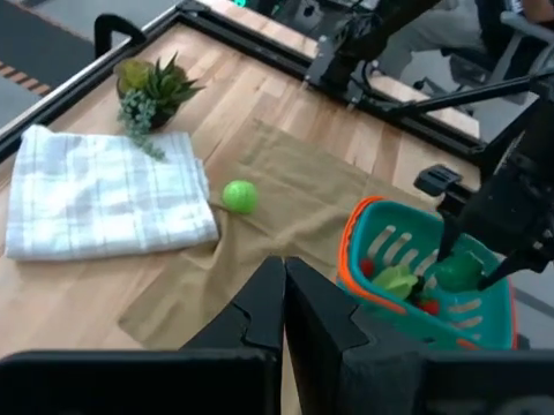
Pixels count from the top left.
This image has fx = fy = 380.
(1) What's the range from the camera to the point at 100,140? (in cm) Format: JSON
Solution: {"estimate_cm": 53.3}
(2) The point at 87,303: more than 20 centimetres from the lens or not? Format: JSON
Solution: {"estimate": true}
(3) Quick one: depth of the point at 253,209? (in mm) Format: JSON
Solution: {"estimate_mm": 554}
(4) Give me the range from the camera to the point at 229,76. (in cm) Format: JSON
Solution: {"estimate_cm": 75.1}
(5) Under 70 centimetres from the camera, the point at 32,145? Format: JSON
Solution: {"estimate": true}
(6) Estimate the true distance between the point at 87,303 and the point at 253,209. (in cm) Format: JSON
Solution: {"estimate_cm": 25.4}
